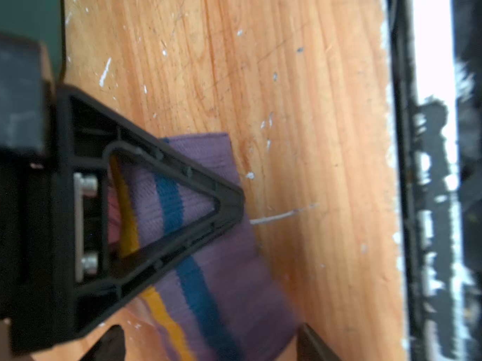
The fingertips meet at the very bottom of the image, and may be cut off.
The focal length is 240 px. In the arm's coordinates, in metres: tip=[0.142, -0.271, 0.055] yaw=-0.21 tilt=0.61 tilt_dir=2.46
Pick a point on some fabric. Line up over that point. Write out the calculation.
Fabric: at (224, 318)
Where the gripper would land: (205, 338)
Offset right in the image ≈ 0.007 m
Offset up in the image ≈ 0.008 m
Image right, in the arm's axes = (cos(yaw), sin(yaw)) = (cos(-0.21), sin(-0.21)) = (0.978, -0.208)
Image up, in the arm's axes = (-sin(yaw), cos(yaw)) = (0.208, 0.978)
Move = offset right * image right + offset up * image up = 0.007 * (0.978, -0.208) + 0.008 * (0.208, 0.978) = (0.009, 0.006) m
Target = tip + move = (0.142, -0.271) + (0.009, 0.006) = (0.151, -0.265) m
Length of the move = sqrt(0.009^2 + 0.006^2) = 0.011 m
Lined up already (within 0.02 m)? 0.011 < 0.02, so yes
